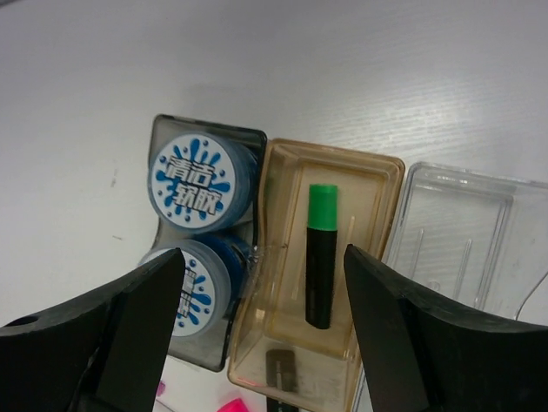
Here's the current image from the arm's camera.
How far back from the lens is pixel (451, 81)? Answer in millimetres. 234
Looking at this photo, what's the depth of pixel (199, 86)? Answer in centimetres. 28.6
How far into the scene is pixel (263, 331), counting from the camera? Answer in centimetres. 27.9
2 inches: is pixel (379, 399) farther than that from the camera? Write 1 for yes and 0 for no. 1
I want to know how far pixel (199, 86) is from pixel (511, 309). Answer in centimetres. 28.5
